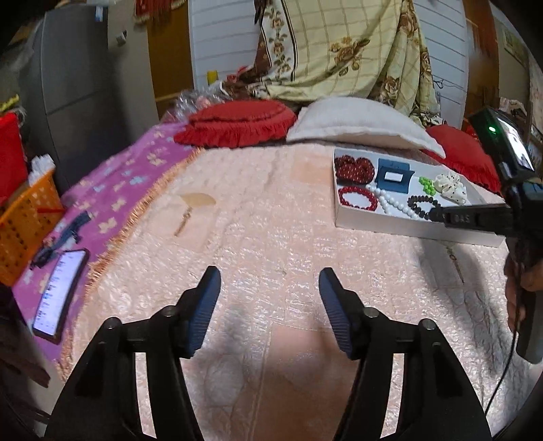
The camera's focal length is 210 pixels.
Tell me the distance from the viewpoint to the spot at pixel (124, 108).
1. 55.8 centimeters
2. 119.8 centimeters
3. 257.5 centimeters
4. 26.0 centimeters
2

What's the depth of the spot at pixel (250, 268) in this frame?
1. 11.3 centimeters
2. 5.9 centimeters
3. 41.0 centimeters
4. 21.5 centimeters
4

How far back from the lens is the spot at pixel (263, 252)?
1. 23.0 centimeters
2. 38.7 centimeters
1

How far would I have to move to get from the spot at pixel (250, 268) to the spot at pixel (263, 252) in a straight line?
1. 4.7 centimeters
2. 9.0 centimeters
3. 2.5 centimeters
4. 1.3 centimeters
3

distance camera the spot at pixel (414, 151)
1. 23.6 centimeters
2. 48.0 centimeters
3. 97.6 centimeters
2

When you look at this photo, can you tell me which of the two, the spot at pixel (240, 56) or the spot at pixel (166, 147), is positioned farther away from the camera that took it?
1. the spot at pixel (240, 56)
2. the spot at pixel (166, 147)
1

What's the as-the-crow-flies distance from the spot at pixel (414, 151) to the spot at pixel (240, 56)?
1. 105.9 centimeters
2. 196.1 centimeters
1

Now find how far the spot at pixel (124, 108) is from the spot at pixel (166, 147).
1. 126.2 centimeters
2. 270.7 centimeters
1

